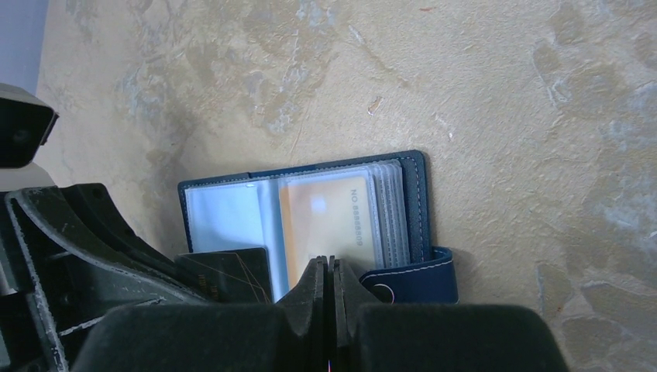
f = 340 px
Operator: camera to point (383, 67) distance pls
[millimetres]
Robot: That's 154 mm.
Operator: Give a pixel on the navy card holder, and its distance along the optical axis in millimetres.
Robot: (417, 200), 143 mm
